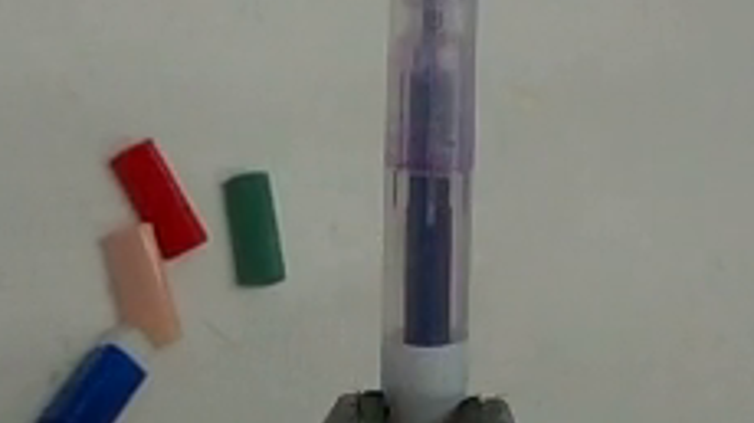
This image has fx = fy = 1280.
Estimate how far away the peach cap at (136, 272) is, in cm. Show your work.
Actual size ≈ 3.3 cm
Endpoints: (125, 220), (154, 348)
Size in the image = √((154 − 125)² + (348 − 220)²) = 131 px
Distance = focal length × actual size ÷ size in the image = 1280 × 3.3 ÷ 131 = 32.2 cm
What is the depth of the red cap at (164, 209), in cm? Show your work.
Actual size ≈ 3.2 cm
Endpoints: (125, 146), (191, 252)
Size in the image = √((191 − 125)² + (252 − 146)²) = 125 px
Distance = focal length × actual size ÷ size in the image = 1280 × 3.2 ÷ 125 = 32.8 cm
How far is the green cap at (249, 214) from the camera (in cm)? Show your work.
Actual size ≈ 3.2 cm
Endpoints: (243, 171), (261, 288)
Size in the image = √((261 − 243)² + (288 − 171)²) = 118 px
Distance = focal length × actual size ÷ size in the image = 1280 × 3.2 ÷ 118 = 34.7 cm
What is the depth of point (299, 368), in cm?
35.8
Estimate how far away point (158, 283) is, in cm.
31.9
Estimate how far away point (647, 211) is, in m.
0.504
